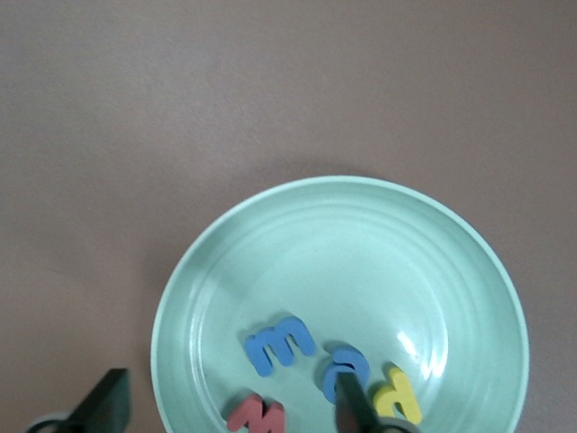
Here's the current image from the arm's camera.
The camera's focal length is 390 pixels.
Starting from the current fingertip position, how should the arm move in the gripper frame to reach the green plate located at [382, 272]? right by 8.3 centimetres, then up by 4.2 centimetres, then forward by 6.5 centimetres
